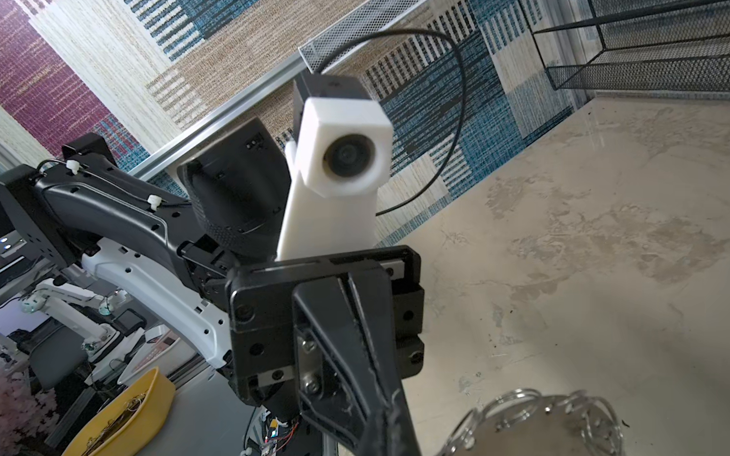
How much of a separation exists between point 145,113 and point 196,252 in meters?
0.49

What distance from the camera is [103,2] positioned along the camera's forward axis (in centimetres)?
57.6

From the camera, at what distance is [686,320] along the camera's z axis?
28.4 cm

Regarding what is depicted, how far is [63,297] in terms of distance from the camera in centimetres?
115.1

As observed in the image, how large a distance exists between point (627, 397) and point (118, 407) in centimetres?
95.8

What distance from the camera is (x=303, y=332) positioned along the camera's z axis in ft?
0.47

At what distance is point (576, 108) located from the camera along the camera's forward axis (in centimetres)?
73.2

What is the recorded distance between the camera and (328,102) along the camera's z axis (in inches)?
5.01

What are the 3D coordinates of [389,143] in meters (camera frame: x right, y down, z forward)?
(0.010, -0.031, 0.130)

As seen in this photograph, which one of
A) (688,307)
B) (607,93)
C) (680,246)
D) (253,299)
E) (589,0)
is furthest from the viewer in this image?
(607,93)

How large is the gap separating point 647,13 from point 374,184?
1.890 ft

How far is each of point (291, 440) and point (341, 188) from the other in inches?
17.54

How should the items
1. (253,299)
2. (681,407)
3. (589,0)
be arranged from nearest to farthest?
(253,299)
(681,407)
(589,0)

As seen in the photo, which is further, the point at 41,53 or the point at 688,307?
the point at 41,53

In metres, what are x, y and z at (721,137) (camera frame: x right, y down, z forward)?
(0.474, -0.113, 0.404)

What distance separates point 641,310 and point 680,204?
15.7 cm

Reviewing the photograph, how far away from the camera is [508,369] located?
35.6 centimetres

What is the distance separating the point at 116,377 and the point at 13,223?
3.518ft

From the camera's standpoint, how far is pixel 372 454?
0.228 feet

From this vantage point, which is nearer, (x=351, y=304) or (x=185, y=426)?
(x=351, y=304)

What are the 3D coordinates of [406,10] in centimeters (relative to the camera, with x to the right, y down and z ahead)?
(7.8, -37.6, 60.0)

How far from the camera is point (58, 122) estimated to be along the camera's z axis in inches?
24.71

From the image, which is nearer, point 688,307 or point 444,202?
point 688,307
